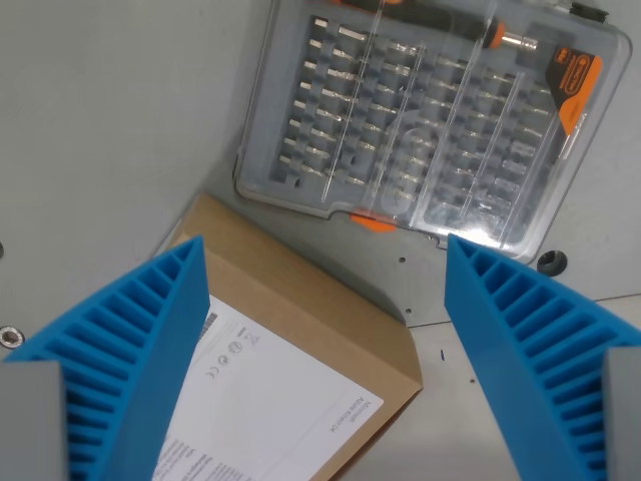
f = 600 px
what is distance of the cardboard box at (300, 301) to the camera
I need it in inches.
12.3in
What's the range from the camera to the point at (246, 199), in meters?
0.342m
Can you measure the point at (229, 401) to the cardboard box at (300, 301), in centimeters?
7.0cm
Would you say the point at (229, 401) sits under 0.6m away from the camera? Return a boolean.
true
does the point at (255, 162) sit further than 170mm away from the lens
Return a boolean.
true
